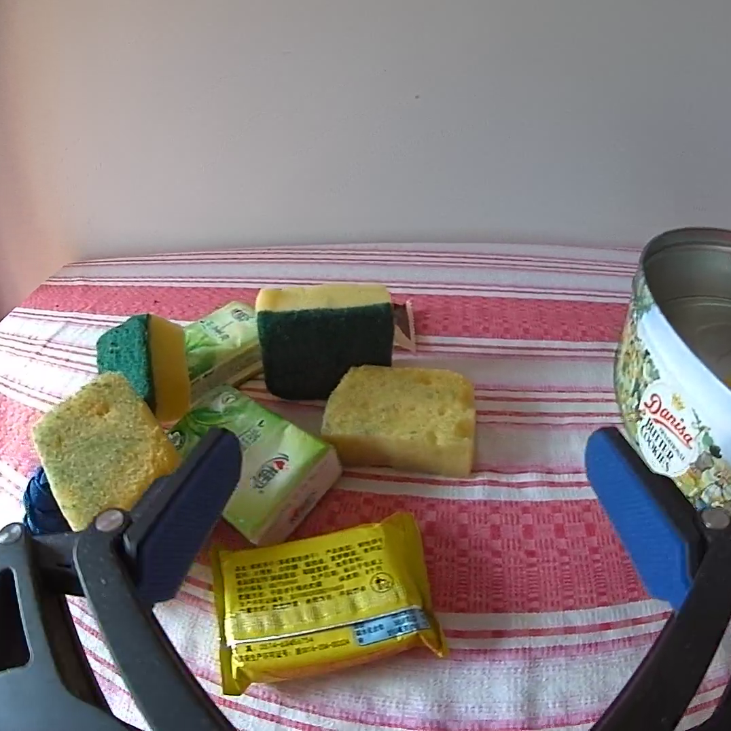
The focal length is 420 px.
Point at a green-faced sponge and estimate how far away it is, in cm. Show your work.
Pixel: (323, 341)
Edge pixels: (260, 346), (394, 337)
Span in pixels = sqrt((394 - 260)^2 + (346 - 337)^2) = 134 px
Real span: about 6.8 cm
Depth = focal length * real span / span in pixels = 420 * 6.8 / 134 = 21.3 cm
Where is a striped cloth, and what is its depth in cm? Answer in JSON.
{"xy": [526, 535], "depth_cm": 15.2}
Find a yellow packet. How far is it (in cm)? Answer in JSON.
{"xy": [326, 592], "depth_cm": 11.5}
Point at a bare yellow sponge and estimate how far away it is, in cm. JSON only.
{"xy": [401, 419], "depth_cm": 18.1}
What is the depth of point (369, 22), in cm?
29.1
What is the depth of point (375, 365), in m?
0.215
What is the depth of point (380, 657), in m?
0.104
